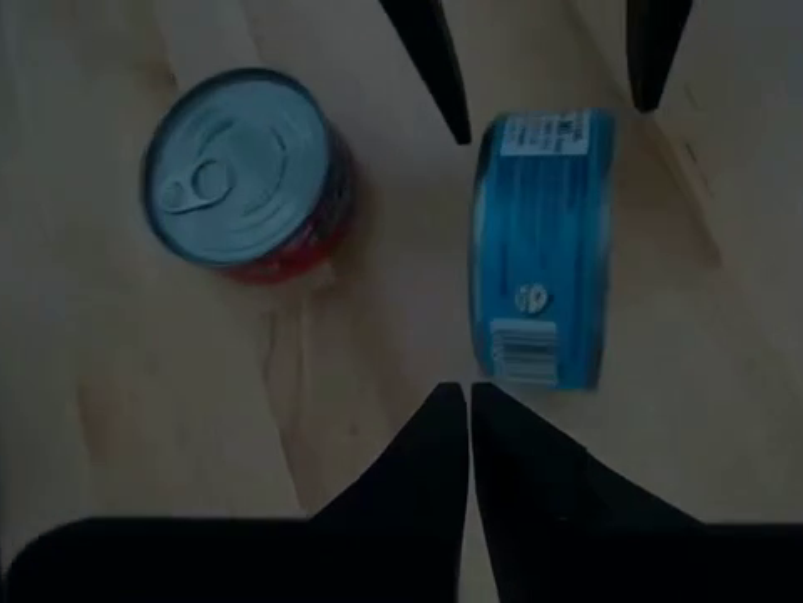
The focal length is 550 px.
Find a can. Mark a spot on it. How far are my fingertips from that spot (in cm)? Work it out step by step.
Where the fingertips would meet: pixel (468, 396), depth ~ 10.9 cm
Can: pixel (248, 200), depth ~ 21.6 cm
Forward = object depth - fingertip depth = 21.6 - 10.9 = 10.7 cm
Right of the fingertips ~ -7.7 cm
Down from the fingertips ~ -6.0 cm
Total distance = sqrt(forward**2 + right**2 + down**2) = sqrt(10.7**2 + (-7.7)**2 + (-6.0)**2) = 14.5 cm
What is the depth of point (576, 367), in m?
0.142
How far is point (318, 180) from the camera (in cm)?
20.9
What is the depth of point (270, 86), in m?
0.223
